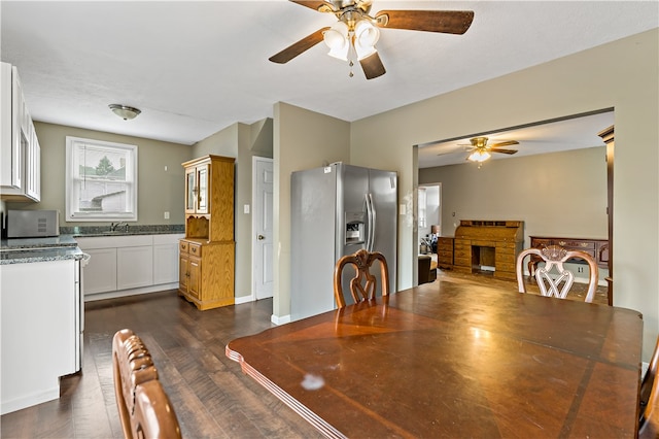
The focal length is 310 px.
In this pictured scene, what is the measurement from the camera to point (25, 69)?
2732 millimetres

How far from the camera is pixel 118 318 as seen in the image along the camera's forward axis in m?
3.65

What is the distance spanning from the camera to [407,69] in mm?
2725

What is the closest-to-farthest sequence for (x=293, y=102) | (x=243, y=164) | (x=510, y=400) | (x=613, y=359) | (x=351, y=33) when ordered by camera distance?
(x=510, y=400) < (x=613, y=359) < (x=351, y=33) < (x=293, y=102) < (x=243, y=164)

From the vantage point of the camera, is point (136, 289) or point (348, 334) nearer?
point (348, 334)

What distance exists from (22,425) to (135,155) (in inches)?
164

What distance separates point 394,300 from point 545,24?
208 cm

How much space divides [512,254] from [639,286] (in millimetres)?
3969

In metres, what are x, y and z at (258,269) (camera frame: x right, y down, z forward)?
(-1.02, 0.72, 4.54)

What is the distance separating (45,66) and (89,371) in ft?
8.39

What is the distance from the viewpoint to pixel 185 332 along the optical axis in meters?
3.26

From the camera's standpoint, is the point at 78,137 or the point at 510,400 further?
the point at 78,137

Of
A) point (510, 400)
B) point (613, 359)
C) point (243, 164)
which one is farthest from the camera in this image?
point (243, 164)

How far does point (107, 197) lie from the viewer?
4918mm

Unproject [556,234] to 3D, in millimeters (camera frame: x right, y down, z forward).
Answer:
(4286, 282, 5930)

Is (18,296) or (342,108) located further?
(342,108)

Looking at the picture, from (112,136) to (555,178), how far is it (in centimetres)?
772

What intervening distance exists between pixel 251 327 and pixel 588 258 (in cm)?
304

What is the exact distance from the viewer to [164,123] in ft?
14.1

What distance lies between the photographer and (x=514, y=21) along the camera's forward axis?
80.4 inches

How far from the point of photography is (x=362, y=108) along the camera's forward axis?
3.70 meters

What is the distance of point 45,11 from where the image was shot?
196 centimetres

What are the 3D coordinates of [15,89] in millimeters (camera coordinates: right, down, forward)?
(-2016, -838, 2020)
